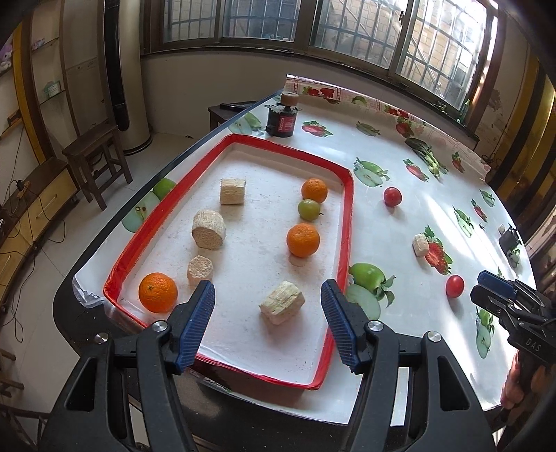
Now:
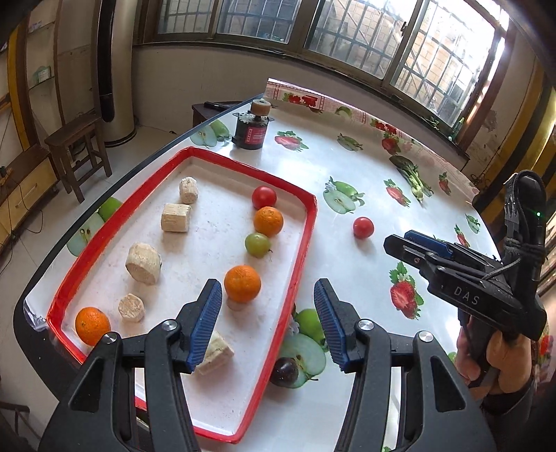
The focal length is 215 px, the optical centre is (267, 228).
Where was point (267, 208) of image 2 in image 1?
[313, 179]
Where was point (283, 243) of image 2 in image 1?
[328, 210]
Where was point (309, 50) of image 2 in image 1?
[314, 47]
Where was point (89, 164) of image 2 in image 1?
[108, 173]
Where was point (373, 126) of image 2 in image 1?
[386, 112]
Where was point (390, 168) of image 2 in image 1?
[406, 150]
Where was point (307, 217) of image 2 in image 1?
[344, 188]
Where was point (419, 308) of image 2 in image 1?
[449, 266]
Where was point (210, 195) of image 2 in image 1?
[257, 173]
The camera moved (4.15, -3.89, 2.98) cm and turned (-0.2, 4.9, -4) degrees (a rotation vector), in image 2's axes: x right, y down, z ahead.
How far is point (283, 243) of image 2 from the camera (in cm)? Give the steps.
In image 1: (328, 210)
Lens distortion: small
Corrected for the turn = (328, 210) rotated by (0.2, -4.9, 4) degrees = (310, 213)
Disparity in y = 213 - 243 = -30 px
Pixels from centre = 213 - 228 = -15 px
Depth = (focal length * move down - pixels from centre * move ahead) / disparity = (215 * (-3.89) - (-15) * 2.98) / (-30) = (-836.35 - (-44.7)) / (-30) = -791.65 / (-30) = 26.4 cm
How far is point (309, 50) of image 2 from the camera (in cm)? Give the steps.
In image 1: (314, 47)
Lens distortion: too large to triangulate
Depth by eye ≈ 102.9 cm
